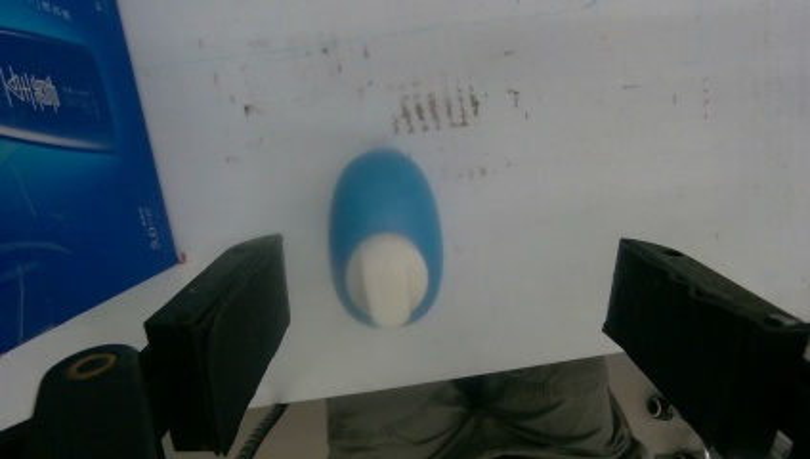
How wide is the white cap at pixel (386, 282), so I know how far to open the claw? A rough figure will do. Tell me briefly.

The white cap at pixel (386, 282) has a width of 3 cm.

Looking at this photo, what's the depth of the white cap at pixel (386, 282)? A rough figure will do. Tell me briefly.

The white cap at pixel (386, 282) appears at a camera distance of 16 cm.

